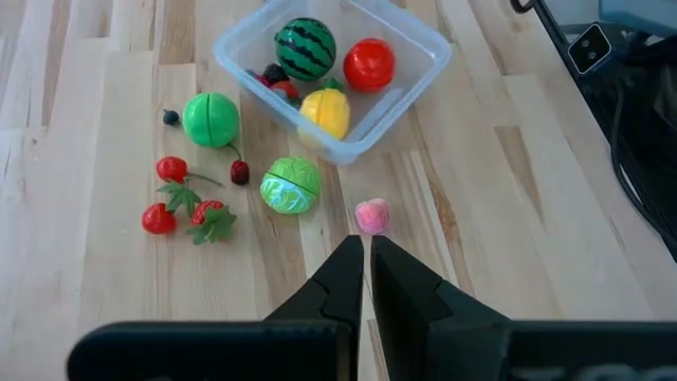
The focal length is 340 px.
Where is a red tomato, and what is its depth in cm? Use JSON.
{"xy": [370, 58], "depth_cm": 34.0}
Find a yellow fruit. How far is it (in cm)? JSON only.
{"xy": [325, 107], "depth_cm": 29.6}
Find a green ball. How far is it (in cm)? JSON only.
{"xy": [209, 112], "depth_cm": 29.8}
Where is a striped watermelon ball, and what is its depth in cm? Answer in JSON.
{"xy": [304, 40], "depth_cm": 32.4}
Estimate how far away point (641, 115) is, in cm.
39.6
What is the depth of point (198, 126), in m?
0.299
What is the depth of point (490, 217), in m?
0.337
